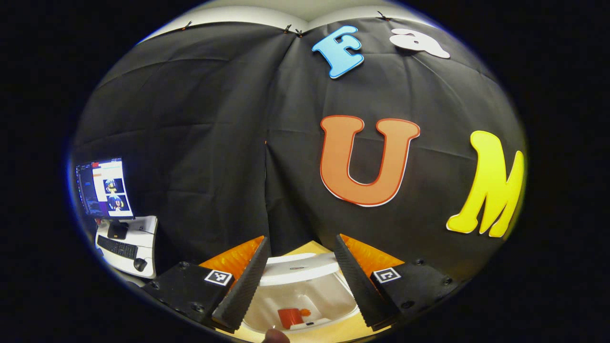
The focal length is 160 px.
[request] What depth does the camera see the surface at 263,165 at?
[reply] 66.2 centimeters
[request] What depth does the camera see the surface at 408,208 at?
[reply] 32.2 centimeters
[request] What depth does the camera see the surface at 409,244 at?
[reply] 31.6 centimeters
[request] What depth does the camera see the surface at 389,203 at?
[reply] 35.9 centimeters
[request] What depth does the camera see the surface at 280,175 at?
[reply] 62.8 centimeters
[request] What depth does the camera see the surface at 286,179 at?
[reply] 60.5 centimeters
